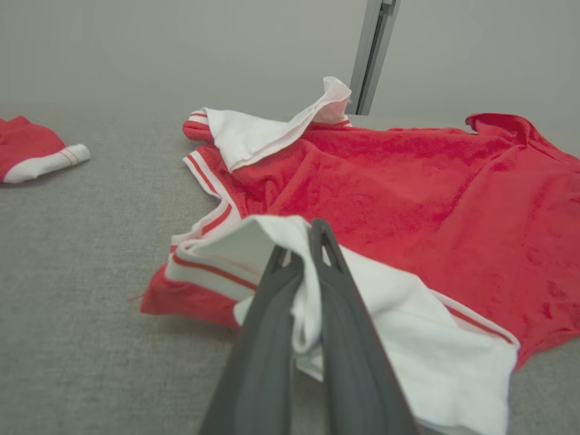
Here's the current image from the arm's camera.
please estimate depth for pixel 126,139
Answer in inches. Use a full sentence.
The estimated depth of pixel 126,139 from the camera is 11.3 inches.

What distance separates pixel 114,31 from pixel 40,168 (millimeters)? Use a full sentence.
The vector from pixel 114,31 to pixel 40,168 has a length of 501 millimeters.

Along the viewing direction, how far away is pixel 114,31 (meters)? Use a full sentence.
The depth of pixel 114,31 is 0.569 meters.

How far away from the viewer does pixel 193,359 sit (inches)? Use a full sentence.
The camera is separated from pixel 193,359 by 5.6 inches.

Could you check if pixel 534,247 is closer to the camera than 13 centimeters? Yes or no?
No

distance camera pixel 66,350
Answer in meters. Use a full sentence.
Pixel 66,350 has a depth from the camera of 0.142 meters.

